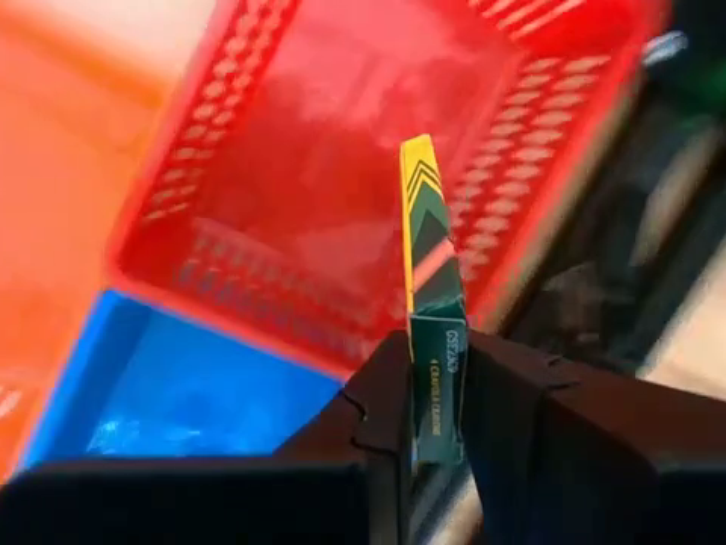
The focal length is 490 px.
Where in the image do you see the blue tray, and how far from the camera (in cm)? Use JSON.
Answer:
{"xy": [197, 409], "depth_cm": 21.6}

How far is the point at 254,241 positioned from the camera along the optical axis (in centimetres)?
19.7

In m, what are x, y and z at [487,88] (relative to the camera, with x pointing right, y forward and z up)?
(0.049, 0.191, 0.072)

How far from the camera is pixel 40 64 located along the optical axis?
0.169m

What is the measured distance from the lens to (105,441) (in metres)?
0.213

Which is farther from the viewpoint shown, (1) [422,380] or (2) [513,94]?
(2) [513,94]

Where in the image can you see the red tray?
[257,288]

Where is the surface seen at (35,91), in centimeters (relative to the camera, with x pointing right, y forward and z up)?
(-11.0, 17.1, 6.1)

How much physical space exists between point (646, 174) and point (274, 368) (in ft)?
0.577

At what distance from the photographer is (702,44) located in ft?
0.592

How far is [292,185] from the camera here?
0.630ft

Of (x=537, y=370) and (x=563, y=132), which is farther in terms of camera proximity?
(x=563, y=132)

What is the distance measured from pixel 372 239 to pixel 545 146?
77 mm

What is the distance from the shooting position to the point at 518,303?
0.208m

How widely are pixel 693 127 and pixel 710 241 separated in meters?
0.050

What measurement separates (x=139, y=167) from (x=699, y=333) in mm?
260

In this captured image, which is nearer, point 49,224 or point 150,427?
point 49,224

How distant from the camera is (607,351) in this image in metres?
0.206

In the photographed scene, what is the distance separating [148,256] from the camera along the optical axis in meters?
0.159
